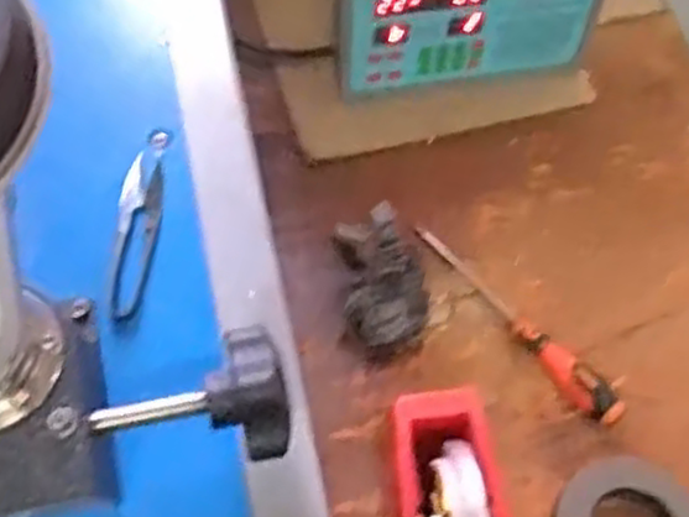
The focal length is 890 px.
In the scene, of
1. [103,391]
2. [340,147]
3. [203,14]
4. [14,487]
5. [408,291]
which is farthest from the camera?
[340,147]

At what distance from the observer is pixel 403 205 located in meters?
0.786

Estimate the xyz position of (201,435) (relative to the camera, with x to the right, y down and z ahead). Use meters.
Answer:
(-0.076, 0.094, 0.472)

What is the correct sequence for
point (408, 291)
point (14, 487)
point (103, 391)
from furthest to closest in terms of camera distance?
point (408, 291) > point (103, 391) > point (14, 487)

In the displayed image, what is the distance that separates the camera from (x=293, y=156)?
784mm

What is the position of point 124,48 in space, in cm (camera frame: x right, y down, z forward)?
(-14.0, -13.3, 56.3)

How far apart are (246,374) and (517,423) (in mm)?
329

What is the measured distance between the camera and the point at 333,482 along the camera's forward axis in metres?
0.660

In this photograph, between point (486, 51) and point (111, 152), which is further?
point (486, 51)

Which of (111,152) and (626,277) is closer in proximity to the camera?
(111,152)

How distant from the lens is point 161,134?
0.532 meters

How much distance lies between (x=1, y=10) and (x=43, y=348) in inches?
6.51

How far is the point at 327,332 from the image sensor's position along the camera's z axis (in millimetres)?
727

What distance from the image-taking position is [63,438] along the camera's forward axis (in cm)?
40.4

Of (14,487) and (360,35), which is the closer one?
(14,487)

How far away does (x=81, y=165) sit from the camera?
52.5 centimetres

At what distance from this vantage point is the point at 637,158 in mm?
790

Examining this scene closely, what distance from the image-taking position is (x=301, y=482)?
1.577 feet

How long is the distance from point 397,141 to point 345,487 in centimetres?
31.6

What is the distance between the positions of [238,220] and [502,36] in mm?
359

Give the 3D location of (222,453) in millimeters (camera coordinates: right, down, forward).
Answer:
(-65, 103, 471)

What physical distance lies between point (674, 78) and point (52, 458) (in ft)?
2.144

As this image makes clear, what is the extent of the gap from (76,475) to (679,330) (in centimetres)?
51.1
